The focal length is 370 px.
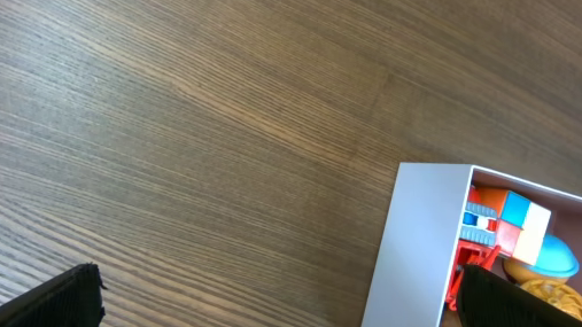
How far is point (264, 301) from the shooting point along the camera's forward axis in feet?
1.01

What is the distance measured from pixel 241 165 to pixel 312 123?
0.231 feet

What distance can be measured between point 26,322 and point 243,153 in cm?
23.8

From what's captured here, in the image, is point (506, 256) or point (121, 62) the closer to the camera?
point (121, 62)

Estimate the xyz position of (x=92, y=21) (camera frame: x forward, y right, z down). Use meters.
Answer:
(0.273, -0.150, -0.108)

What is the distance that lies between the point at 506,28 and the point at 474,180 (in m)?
0.17

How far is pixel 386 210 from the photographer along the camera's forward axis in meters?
0.34

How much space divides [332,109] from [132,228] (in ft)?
0.62

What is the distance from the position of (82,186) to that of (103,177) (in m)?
0.02

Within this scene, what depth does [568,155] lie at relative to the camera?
1.274 ft

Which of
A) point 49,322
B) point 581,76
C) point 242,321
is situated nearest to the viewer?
point 49,322

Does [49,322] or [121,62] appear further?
[121,62]

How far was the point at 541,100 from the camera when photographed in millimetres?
379

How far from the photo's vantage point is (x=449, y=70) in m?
0.35

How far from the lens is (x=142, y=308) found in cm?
28.5

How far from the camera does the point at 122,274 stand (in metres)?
0.28

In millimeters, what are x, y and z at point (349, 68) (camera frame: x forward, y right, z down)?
(326, 51, -84)

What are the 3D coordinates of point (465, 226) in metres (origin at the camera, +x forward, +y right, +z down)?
(0.274, 0.126, 0.046)

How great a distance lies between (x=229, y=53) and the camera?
299mm

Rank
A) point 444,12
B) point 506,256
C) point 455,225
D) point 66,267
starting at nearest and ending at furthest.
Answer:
point 455,225, point 66,267, point 506,256, point 444,12

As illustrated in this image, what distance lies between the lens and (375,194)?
333mm

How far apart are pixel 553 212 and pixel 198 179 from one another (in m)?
0.35

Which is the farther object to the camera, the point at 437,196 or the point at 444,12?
the point at 444,12
